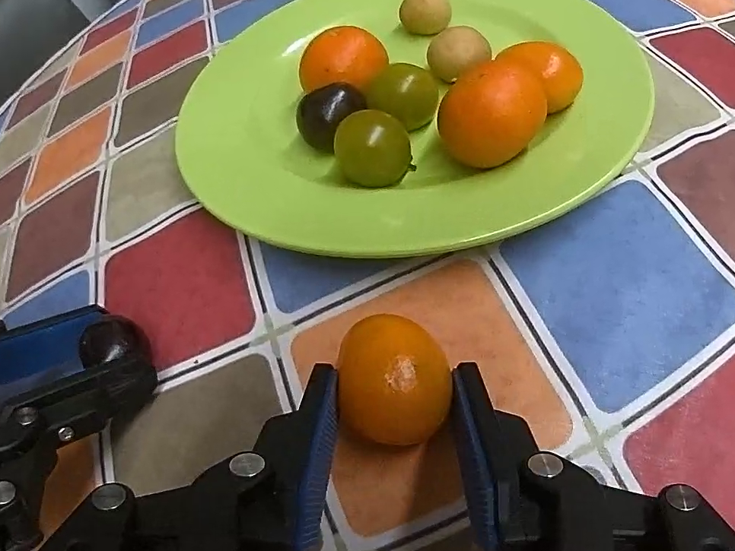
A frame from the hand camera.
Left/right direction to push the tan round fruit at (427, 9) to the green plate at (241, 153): left.
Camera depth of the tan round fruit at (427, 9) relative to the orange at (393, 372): farther.
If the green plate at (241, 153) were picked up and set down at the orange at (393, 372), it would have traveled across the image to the right.
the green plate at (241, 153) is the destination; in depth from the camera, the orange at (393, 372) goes farther
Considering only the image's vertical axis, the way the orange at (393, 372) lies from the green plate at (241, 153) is down.
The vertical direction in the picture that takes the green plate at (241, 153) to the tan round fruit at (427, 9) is up.
